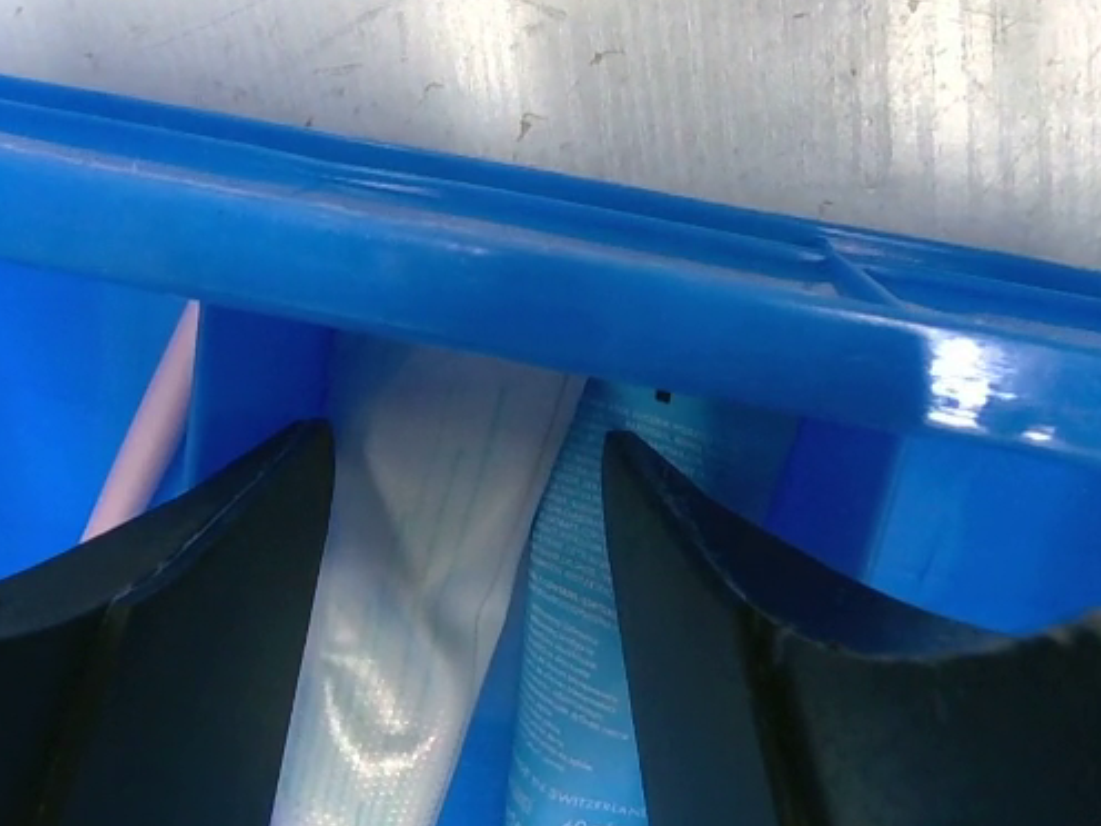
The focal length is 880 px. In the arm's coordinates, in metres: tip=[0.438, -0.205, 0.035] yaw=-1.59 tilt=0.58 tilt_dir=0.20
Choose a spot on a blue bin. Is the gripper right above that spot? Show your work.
Blue bin: pixel (1, 240)
Spot straight below the gripper: (467, 441)
Gap right in the image ≈ -0.030 m
Gap up in the image ≈ 0.047 m
Image right, in the arm's axes = (cos(yaw), sin(yaw)) = (cos(-1.59), sin(-1.59)) = (-0.019, -1.000)
Image up, in the arm's axes = (-sin(yaw), cos(yaw)) = (1.000, -0.019)
Move = gap right × image right + gap up × image up = -0.030 × (-0.019, -1.000) + 0.047 × (1.000, -0.019) = (0.048, 0.029) m
New position = tip + move = (0.438, -0.205) + (0.048, 0.029) = (0.486, -0.176) m
Length of the move = √(0.048² + 0.029²) = 0.056 m
Lined up (within 0.02 m)? 0.056 ≥ 0.02, so no
